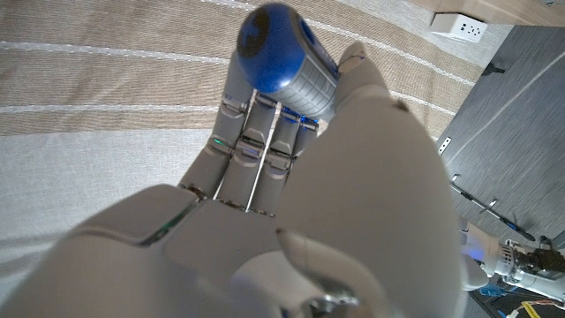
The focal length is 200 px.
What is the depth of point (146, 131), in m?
0.50
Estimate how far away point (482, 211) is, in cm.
155.3
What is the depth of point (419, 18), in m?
0.58
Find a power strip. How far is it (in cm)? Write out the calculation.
Pixel: (454, 26)
Edges: (434, 20), (482, 33)
Apparent span = sqrt((482 - 434)^2 + (33 - 20)^2) = 50 px
Real span: about 14.7 cm
Distance from the camera = focal length * real span / apparent span = 200 * 14.7 / 50 = 58.8 cm
